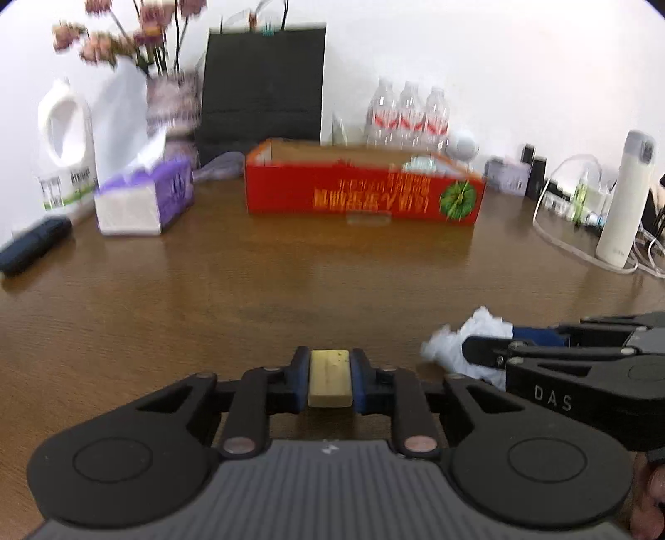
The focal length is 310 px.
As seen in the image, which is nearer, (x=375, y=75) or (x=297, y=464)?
(x=297, y=464)

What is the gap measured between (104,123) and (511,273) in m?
0.977

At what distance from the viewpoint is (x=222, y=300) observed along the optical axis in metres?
0.232

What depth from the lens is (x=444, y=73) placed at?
59.3cm

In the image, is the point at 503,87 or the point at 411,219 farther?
the point at 503,87

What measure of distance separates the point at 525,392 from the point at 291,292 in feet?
0.612

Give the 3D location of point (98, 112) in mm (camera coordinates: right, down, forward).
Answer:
(-646, -461, 590)

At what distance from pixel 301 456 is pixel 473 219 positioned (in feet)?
1.399

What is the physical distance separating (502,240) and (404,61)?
0.498 m

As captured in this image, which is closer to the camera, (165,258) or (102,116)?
(165,258)

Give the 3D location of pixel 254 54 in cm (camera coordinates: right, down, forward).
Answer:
(-15.2, -44.5, 48.8)

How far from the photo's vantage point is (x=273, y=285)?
10.08 inches

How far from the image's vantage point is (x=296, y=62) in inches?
19.72

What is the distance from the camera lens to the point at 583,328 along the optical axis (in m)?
0.135

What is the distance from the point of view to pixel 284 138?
577 mm

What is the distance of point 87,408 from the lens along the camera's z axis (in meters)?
0.131

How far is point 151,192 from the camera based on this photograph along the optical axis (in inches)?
12.00

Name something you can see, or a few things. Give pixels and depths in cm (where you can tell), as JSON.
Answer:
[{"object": "small yellow block", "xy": [328, 378], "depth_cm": 12.3}, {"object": "white flask", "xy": [624, 199]}, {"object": "red cardboard box", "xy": [361, 195], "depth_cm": 38.1}]
